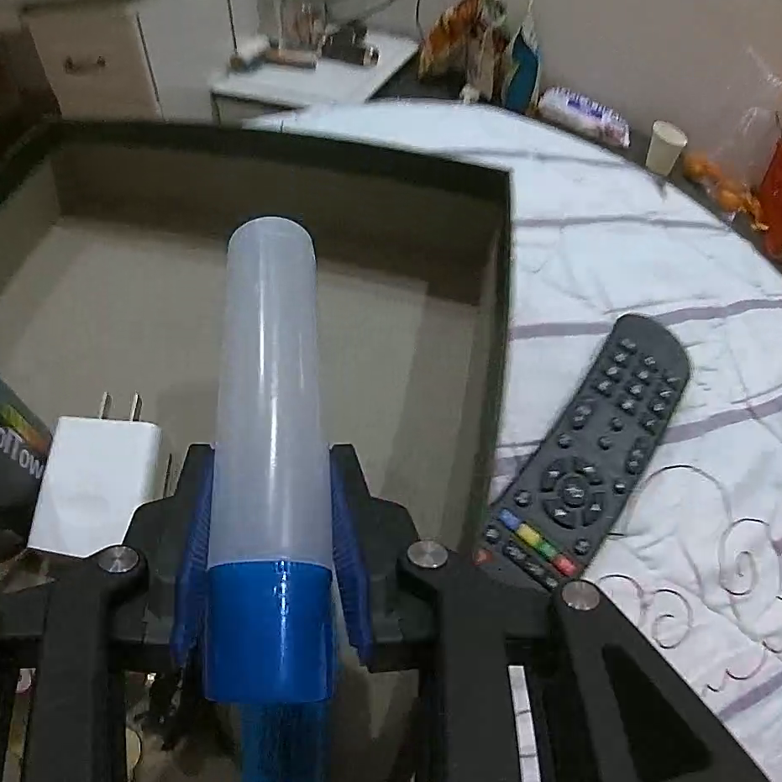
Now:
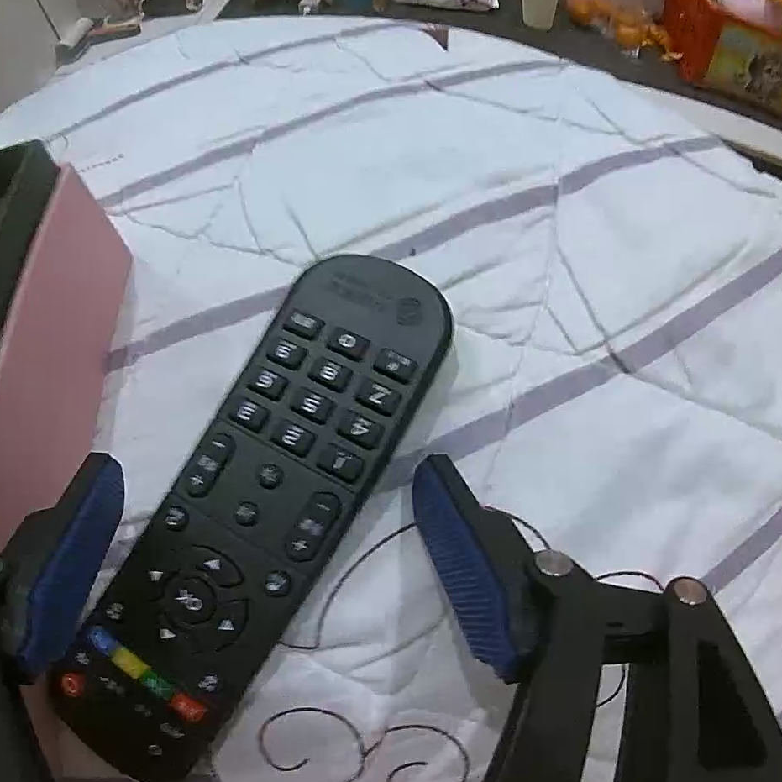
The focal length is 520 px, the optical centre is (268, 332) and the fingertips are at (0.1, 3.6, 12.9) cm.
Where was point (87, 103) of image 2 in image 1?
[421, 139]
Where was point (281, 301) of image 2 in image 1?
[609, 330]
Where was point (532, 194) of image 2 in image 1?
[716, 310]
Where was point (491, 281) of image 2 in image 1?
[696, 352]
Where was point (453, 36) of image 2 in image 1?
[665, 189]
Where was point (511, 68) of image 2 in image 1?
[701, 225]
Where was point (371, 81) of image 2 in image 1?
[627, 207]
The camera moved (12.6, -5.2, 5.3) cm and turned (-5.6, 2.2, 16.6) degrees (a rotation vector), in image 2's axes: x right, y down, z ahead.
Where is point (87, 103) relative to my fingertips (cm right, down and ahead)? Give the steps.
Same point in image 1: (421, 139)
Lens distortion: too large to triangulate
Estimated depth ≈ 22.6 cm
Right of the camera ≈ -8.9 cm
Down from the camera ≈ -11.2 cm
From the fingertips = (right, down, depth) − fingertips = (-8.9, -11.2, 22.6) − (0.1, 3.6, 12.9) = (-9.0, -14.8, 9.7) cm
If I closed now, would that point be between the fingertips? no
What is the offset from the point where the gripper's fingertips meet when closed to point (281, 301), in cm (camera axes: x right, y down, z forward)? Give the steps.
Same point in image 1: (609, 330)
Lens distortion: too large to triangulate
Estimated depth ≈ 14.7 cm
Right of the camera = (x − centre x) × depth ÷ focal length = (281 − 268) × 14.7 ÷ 520 = 0.4 cm
Down from the camera = (y − centre y) × depth ÷ focal length = (301 − 332) × 14.7 ÷ 520 = -0.9 cm
From the fingertips = (right, down, depth) − fingertips = (0.4, -0.9, 14.7) − (0.1, 3.6, 12.9) = (0.3, -4.5, 1.8) cm
If I closed now, would that point be between the fingertips? no
